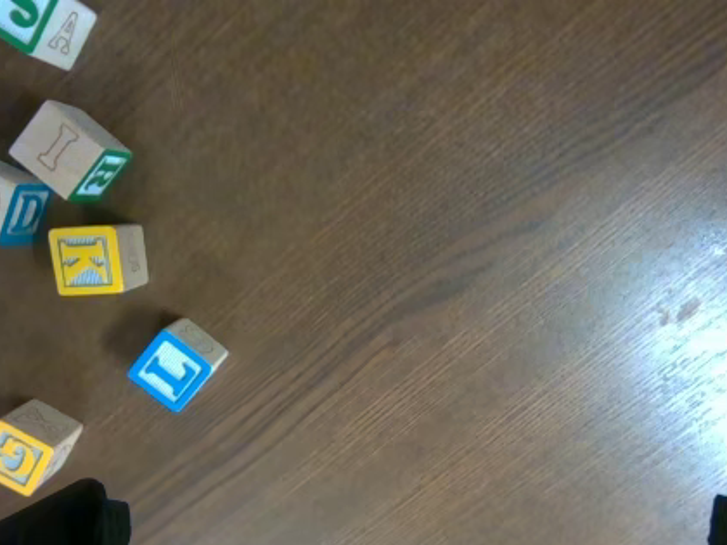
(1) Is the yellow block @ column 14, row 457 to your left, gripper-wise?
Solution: yep
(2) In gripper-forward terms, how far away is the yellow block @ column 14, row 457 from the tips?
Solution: 5.7 in
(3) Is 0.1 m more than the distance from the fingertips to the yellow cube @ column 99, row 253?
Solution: nope
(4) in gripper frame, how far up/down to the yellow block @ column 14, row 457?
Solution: down: 4.2 in
